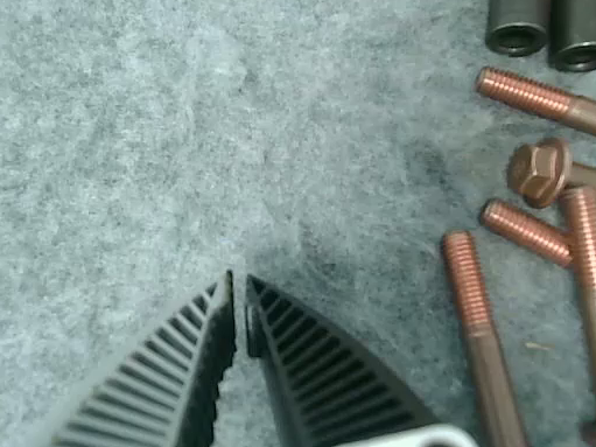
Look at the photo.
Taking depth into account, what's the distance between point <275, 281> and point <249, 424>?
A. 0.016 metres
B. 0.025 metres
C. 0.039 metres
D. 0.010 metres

C. 0.039 metres

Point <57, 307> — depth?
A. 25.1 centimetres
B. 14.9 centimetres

B. 14.9 centimetres

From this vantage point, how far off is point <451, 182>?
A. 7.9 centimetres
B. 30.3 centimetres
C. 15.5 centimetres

C. 15.5 centimetres

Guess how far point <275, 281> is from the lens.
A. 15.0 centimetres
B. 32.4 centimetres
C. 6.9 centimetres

A. 15.0 centimetres

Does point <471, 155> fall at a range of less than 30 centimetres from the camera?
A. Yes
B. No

A. Yes

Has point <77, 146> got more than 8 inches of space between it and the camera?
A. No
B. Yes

A. No

